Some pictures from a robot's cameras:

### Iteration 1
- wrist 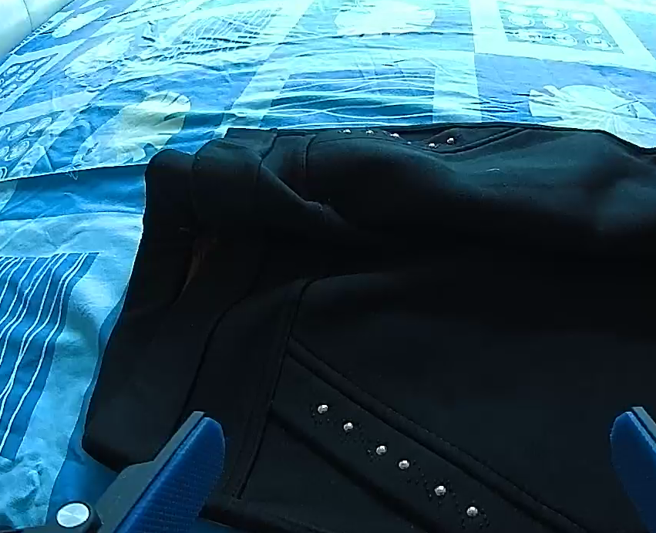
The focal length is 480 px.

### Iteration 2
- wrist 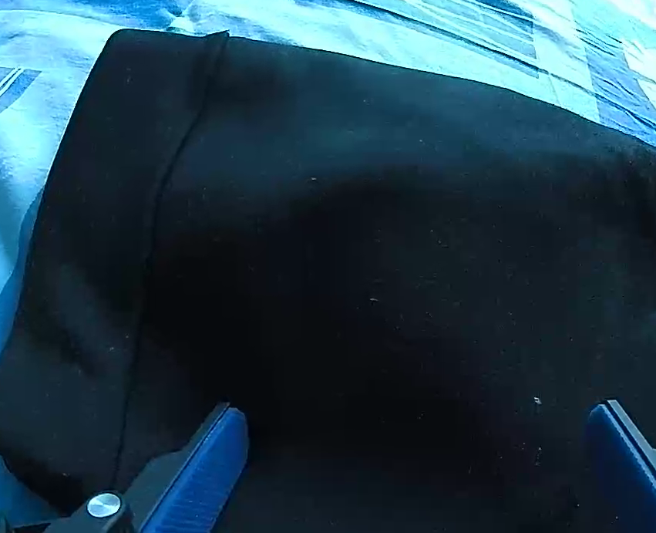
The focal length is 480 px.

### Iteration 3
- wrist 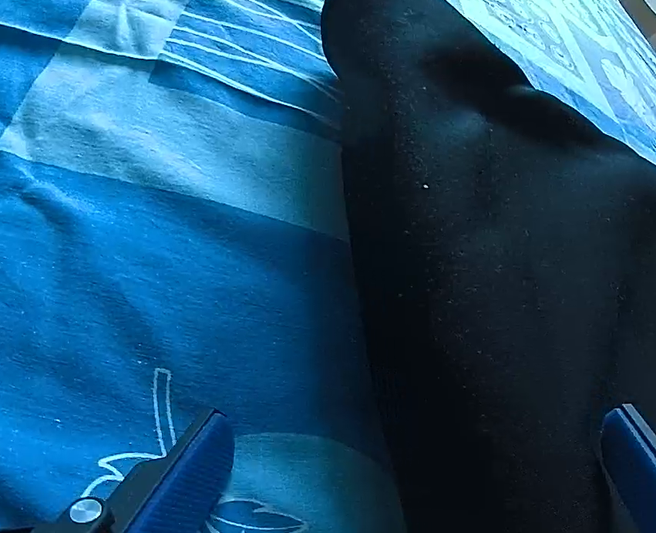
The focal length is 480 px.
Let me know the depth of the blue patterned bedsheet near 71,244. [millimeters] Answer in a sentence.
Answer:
The blue patterned bedsheet near 71,244 appears at a camera distance of 113 mm.
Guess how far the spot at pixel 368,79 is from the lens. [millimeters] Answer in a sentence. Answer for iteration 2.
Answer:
Judging by eye, the spot at pixel 368,79 is 152 mm from the camera.
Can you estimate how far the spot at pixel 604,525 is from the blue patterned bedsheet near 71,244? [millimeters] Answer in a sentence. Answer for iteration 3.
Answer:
The estimated distance from the spot at pixel 604,525 to the blue patterned bedsheet near 71,244 is 156 mm.
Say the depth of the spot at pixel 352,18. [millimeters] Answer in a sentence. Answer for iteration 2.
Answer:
Relative to the camera, the spot at pixel 352,18 sits at a depth of 211 mm.
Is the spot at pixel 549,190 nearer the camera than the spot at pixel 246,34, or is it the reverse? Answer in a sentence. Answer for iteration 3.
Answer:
In the depth comparison of the spot at pixel 549,190 and the spot at pixel 246,34, the closer one is the spot at pixel 549,190.
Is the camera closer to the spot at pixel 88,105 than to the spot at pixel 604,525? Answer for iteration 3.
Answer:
no
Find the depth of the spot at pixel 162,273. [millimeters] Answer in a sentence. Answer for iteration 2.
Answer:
The photo places the spot at pixel 162,273 at a depth of 116 mm.
